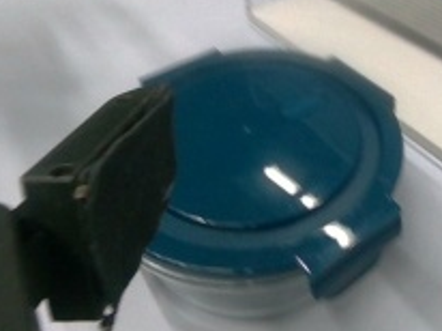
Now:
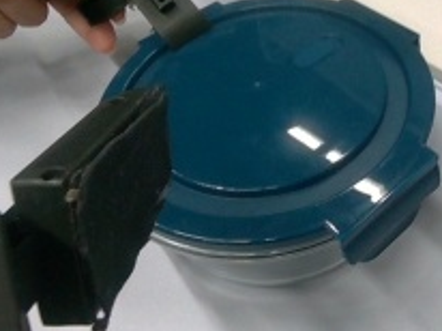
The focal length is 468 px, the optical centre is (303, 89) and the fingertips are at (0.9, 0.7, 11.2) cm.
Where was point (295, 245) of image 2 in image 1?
[267, 276]
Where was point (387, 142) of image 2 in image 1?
[357, 192]
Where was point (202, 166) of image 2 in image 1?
[190, 200]
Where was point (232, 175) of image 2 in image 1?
[216, 210]
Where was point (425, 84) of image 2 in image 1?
[396, 142]
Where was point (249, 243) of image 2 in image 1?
[226, 273]
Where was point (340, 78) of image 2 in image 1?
[320, 129]
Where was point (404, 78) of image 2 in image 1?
[377, 135]
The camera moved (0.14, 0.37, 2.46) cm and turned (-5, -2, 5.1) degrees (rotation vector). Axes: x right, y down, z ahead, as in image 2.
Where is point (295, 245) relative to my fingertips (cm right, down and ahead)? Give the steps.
Same point in image 1: (267, 276)
Lens distortion: small, but there's too little parallax to triangulate reliably
Depth by eye ~ 15.1 cm
Right of the camera = (x - centre x) * depth / focal length = (295 - 303) * 15.1 / 468 = -0.3 cm
Down from the camera = (y - centre y) * depth / focal length = (245 - 89) * 15.1 / 468 = 5.0 cm
Offset = (right, down, depth) - fingertips = (-0.3, 5.0, 15.1) - (0.9, 0.7, 11.2) = (-1.2, 4.3, 3.9) cm
Would closing now pinch that exact spot? no
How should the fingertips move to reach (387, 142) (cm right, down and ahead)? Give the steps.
Same point in image 1: (357, 192)
Lens distortion: small
With the camera's turn undone = (357, 192) rotated by (5, 2, -5.1) degrees = (380, 144)
Disparity in x = 380 - 387 = -7 px, too small to triangulate
Depth by eye ~ 17.4 cm
Right of the camera = (x - centre x) * depth / focal length = (387 - 303) * 17.4 / 468 = 3.1 cm
Down from the camera = (y - centre y) * depth / focal length = (142 - 89) * 17.4 / 468 = 2.0 cm
Offset = (right, down, depth) - fingertips = (3.1, 2.0, 17.4) - (0.9, 0.7, 11.2) = (2.2, 1.3, 6.2) cm
Would closing now pinch that exact spot? no
